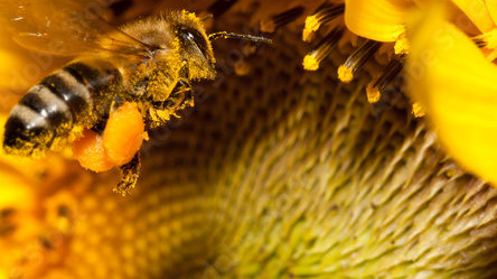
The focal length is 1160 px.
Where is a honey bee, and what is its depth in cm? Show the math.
Pixel: (99, 66)
Opposite edges: (20, 44), (269, 42)
Size in the image = sqrt((269 - 20)^2 + (44 - 42)^2) = 249 px
Physical size ≈ 1.3 cm
Depth = focal length * physical size / size in the image = 1160 * 1.3 / 249 = 6.1 cm
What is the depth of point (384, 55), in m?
0.063
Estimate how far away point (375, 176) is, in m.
0.067
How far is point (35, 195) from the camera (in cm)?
7.9
